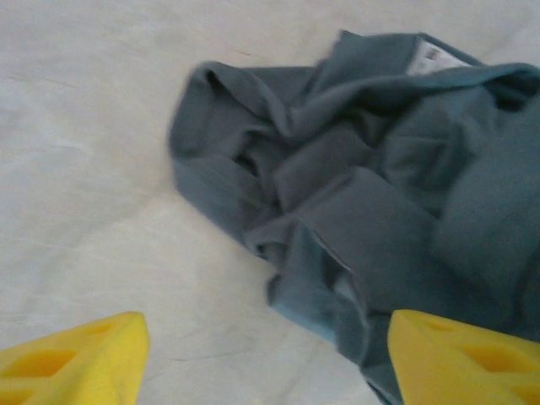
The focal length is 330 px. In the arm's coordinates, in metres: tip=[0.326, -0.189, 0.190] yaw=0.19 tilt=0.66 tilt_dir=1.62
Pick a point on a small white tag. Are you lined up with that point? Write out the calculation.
Small white tag: at (440, 57)
Going straight down, the gripper lands at: (243, 291)
Error right in the picture: about 0.152 m
Error up in the picture: about 0.177 m
Picture right, in the arm's axes = (cos(yaw), sin(yaw)) = (cos(0.19), sin(0.19)) = (0.982, 0.189)
Picture up, in the arm's axes = (-sin(yaw), cos(yaw)) = (-0.189, 0.982)
Move = error right * picture right + error up * picture up = 0.152 * (0.982, 0.189) + 0.177 * (-0.189, 0.982) = (0.116, 0.203) m
Target = tip + move = (0.326, -0.189) + (0.116, 0.203) = (0.442, 0.014) m
Length of the move = sqrt(0.116^2 + 0.203^2) = 0.234 m
Lined up (within 0.02 m)? 0.234 >= 0.02, so no
